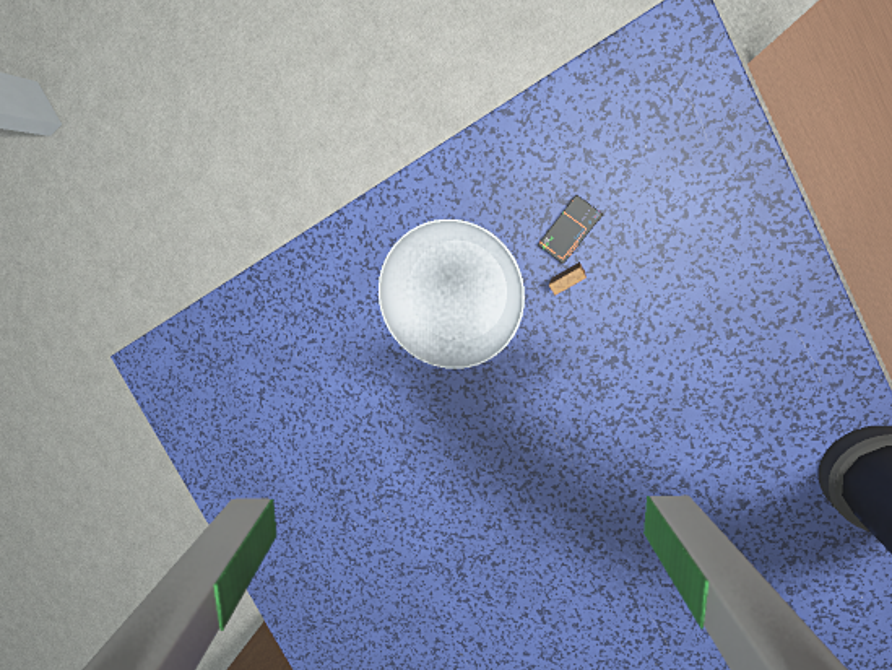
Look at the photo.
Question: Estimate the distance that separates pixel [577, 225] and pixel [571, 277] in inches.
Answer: 2.1

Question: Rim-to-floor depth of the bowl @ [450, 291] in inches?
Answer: 1.1

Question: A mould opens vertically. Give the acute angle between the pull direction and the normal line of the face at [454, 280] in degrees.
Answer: 0

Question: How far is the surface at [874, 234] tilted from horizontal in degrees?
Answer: 90

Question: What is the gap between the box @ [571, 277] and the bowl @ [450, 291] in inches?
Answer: 0.9

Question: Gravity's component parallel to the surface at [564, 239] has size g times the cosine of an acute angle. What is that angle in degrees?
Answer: 90

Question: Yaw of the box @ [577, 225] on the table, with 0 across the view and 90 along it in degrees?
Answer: 54

